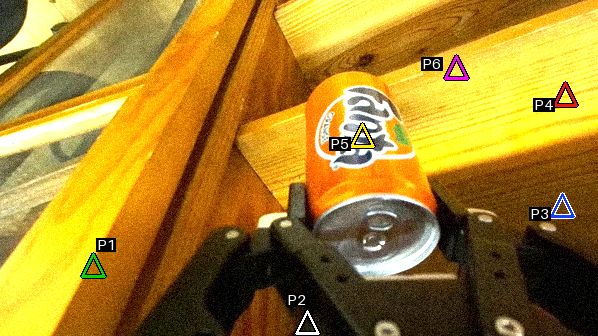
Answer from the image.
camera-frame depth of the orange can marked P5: 16 centimeters.
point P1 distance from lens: 13 centimeters.
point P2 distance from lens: 8 centimeters.
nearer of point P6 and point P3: Point P6.
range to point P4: 26 centimeters.
